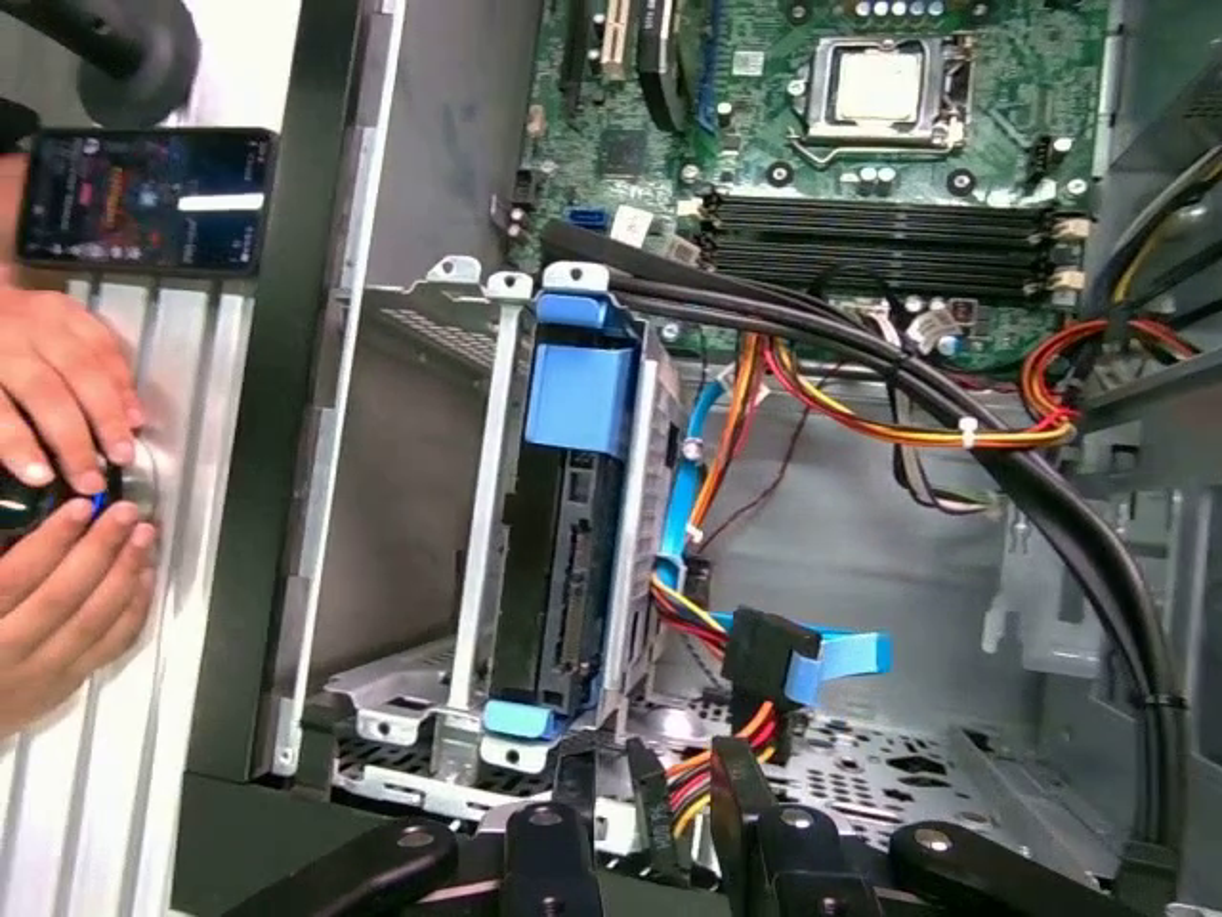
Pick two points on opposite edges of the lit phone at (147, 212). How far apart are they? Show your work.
True size ≈ 8.0 cm
Edges: (147, 130), (147, 272)
Size in pixels = 272 − 130 = 142 px
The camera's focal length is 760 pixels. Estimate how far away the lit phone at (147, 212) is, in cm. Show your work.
Depth = focal length × true size / size in pixels = 760 × 8.0 / 142 = 42.8 cm
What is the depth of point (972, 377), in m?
0.311
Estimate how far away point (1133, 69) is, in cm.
30.6
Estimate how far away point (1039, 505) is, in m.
0.221
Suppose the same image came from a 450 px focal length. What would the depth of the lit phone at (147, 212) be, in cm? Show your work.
Depth = focal length × true size / size in pixels = 450 × 8.0 / 142 = 25.4 cm
